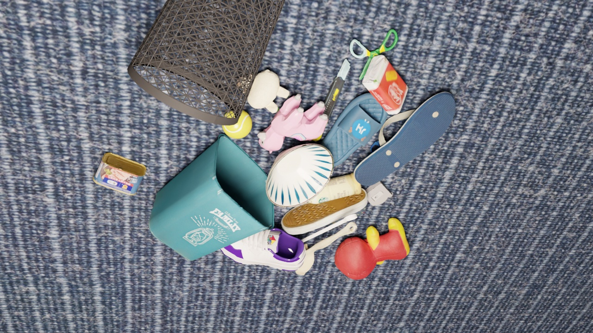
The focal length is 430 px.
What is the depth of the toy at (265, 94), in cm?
90.0
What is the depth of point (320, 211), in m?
1.067
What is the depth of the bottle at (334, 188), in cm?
107.1
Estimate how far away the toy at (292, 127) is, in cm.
94.7
